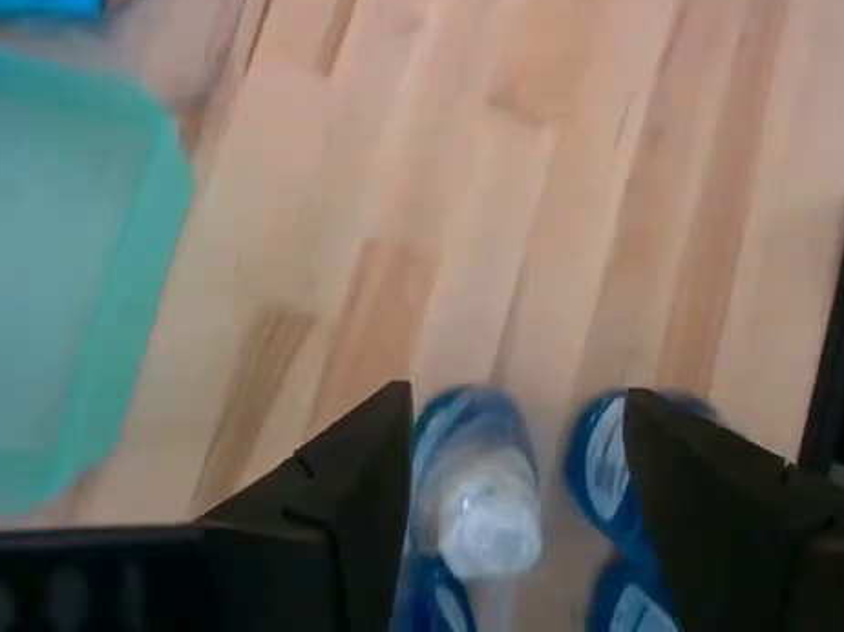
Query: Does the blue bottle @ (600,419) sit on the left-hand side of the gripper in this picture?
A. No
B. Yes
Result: A
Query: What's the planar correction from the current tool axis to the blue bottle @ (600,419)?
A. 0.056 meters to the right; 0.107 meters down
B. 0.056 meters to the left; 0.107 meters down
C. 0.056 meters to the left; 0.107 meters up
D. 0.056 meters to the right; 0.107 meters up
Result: A
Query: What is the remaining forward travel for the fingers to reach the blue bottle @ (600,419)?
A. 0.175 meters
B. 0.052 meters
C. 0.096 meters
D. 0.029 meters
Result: A
